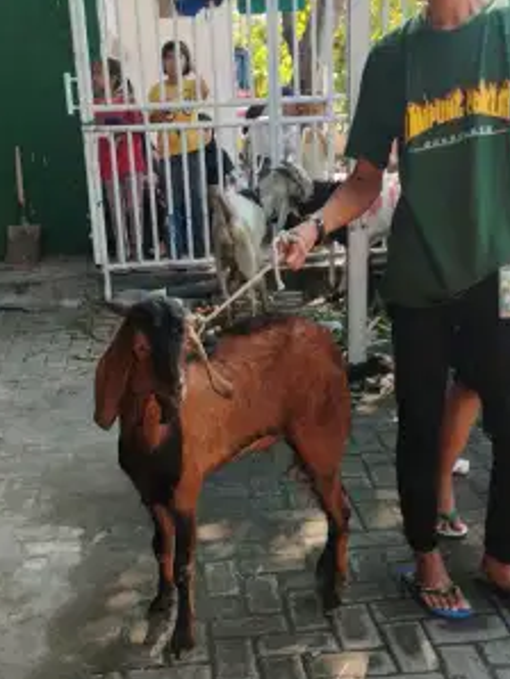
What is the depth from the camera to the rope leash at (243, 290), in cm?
302.4
